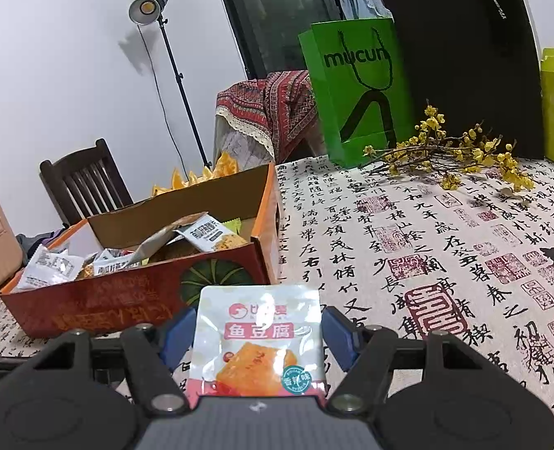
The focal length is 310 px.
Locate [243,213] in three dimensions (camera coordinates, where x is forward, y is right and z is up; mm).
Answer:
(433, -47, 16)

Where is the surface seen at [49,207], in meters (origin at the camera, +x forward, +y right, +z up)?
(0.840, -0.778, 0.070)

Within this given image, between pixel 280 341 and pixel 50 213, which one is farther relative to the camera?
pixel 50 213

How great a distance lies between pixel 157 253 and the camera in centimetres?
25.7

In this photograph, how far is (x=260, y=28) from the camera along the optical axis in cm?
173.5

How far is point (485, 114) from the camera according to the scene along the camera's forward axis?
399 millimetres

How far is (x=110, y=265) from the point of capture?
296 mm

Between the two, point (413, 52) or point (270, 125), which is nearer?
point (413, 52)

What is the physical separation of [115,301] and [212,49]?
6.106ft

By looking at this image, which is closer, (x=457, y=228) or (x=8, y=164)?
(x=457, y=228)

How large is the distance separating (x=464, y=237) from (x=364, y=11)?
249.7 cm

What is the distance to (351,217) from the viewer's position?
1.188ft

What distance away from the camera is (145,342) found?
77 millimetres

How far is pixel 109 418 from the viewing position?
0.043m

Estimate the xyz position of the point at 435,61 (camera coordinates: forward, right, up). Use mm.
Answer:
(421, 276, 284)

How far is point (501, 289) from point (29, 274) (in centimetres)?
46.3

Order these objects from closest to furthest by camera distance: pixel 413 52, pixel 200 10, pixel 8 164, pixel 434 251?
pixel 434 251 → pixel 413 52 → pixel 8 164 → pixel 200 10

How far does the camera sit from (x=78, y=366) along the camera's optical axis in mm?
60

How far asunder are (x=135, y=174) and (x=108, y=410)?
1584 millimetres

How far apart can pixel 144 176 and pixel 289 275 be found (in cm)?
147.2

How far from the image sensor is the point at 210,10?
157.1cm

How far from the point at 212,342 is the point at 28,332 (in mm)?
325

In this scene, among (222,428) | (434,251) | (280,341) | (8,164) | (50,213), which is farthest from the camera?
(50,213)
